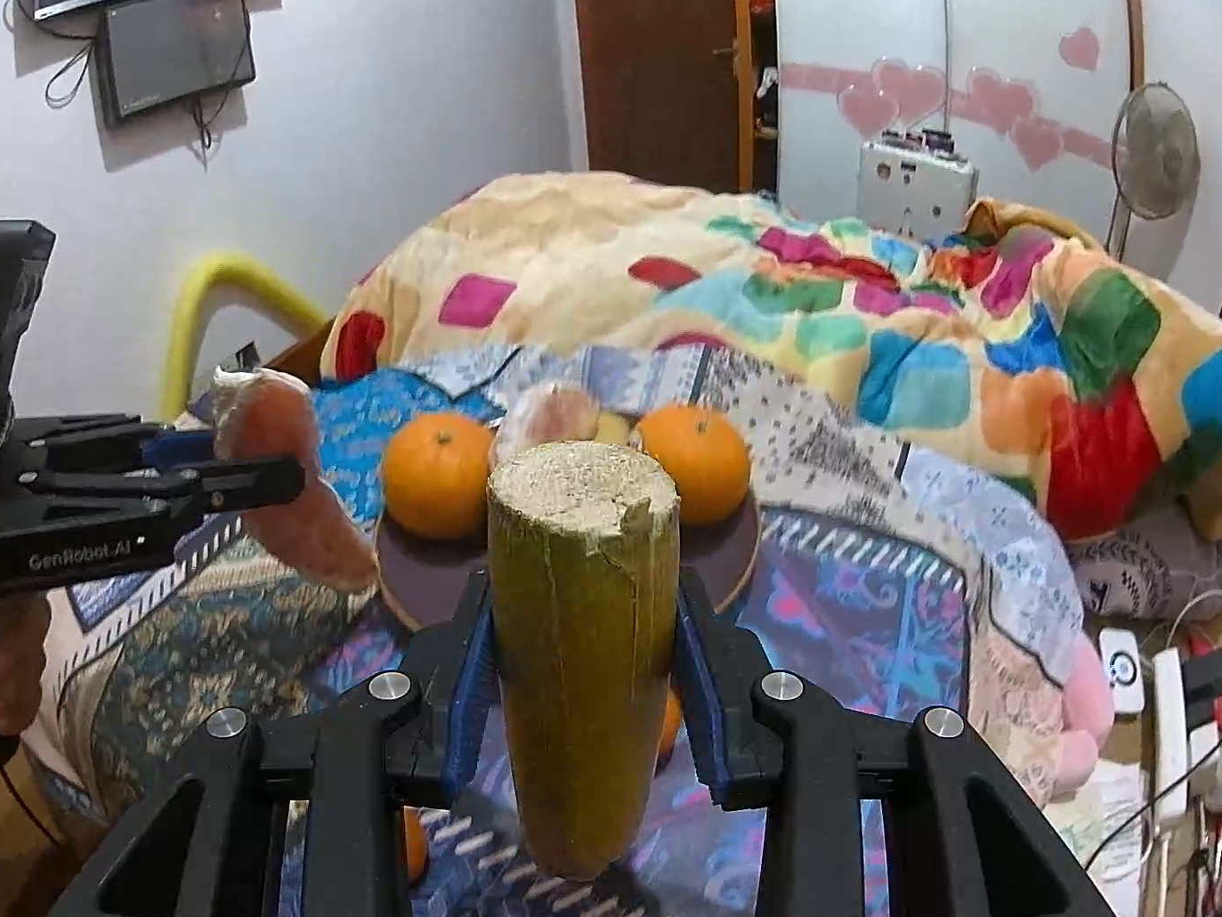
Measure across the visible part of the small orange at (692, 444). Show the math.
Physical span ≈ 6.0 cm
Endpoints: (671, 405), (731, 513)
Span in the image = sqrt((731 - 671)^2 + (513 - 405)^2) = 124 px
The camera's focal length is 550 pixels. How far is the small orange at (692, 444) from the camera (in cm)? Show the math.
Distance from the camera = focal length * physical span / span in the image = 550 * 6.0 / 124 = 26.6 cm
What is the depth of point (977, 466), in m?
0.393
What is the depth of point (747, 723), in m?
0.072
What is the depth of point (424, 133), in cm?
165.8
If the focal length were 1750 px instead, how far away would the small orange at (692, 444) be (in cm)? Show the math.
Distance from the camera = focal length * physical span / span in the image = 1750 * 6.0 / 124 = 84.7 cm
